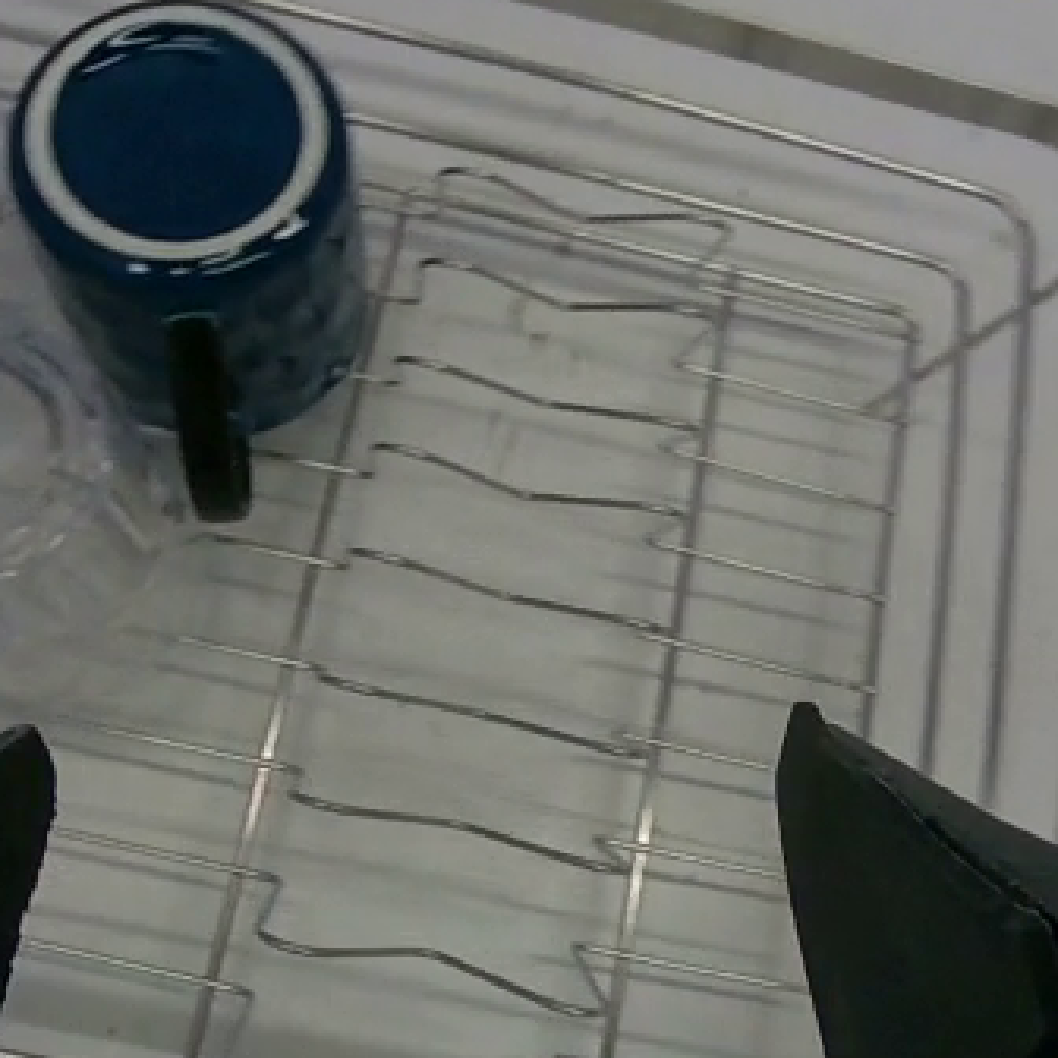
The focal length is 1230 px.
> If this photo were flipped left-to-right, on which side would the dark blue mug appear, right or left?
Right.
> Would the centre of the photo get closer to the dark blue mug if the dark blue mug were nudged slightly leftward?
No.
